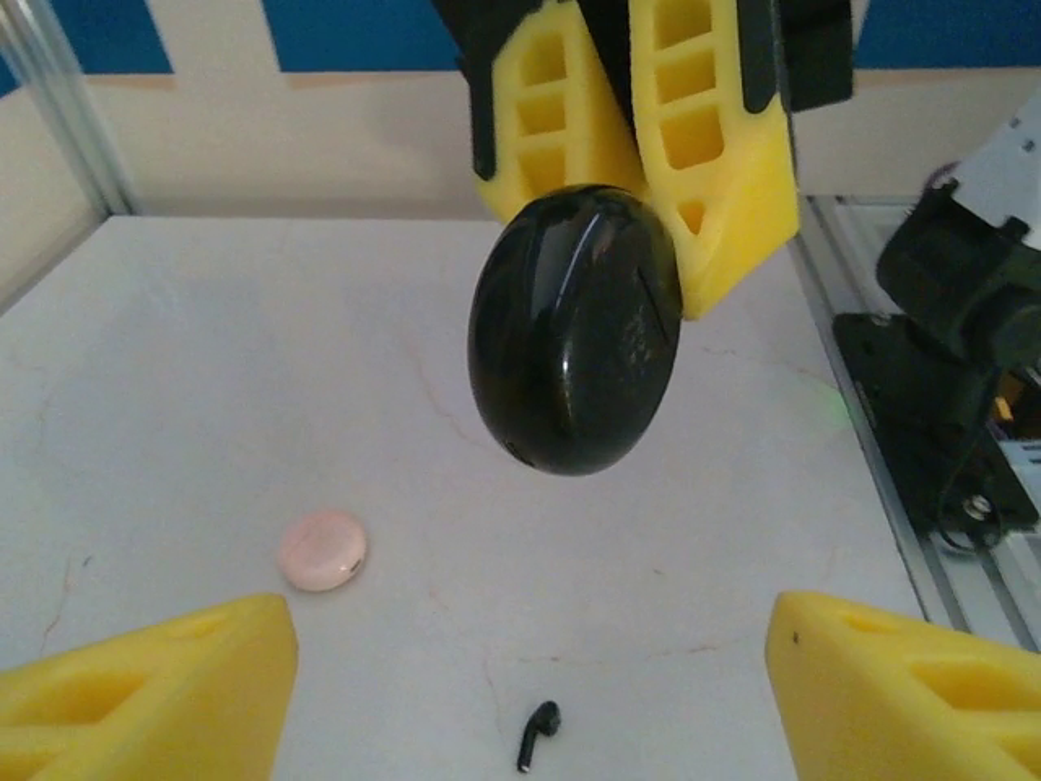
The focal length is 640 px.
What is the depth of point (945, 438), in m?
0.404
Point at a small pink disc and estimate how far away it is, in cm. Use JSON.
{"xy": [322, 545], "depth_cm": 35.9}
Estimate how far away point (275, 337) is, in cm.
52.9
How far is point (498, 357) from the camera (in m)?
0.094
